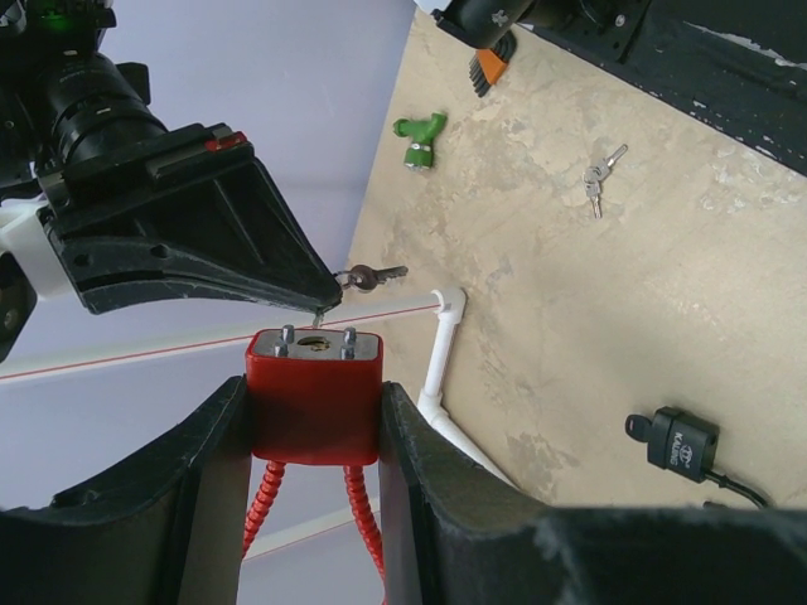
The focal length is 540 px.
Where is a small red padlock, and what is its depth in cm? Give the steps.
Position in the image: (313, 368)
Endpoints: (310, 464), (315, 329)
Apparent size = sqrt((315 - 310)^2 + (464 - 329)^2) = 135 px
Actual size ≈ 3.4 cm
Depth = focal length * actual size / apparent size = 540 * 3.4 / 135 = 13.6 cm
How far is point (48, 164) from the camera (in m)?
0.28
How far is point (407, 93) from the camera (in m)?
0.83
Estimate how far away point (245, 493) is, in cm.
12.2
